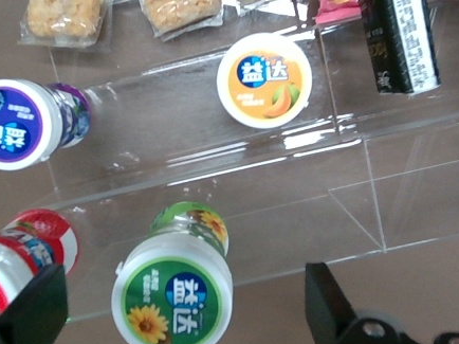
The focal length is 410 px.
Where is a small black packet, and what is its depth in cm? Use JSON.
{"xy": [395, 11], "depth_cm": 25.5}
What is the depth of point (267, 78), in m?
0.233
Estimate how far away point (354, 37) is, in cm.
39.4
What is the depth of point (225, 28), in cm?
39.5
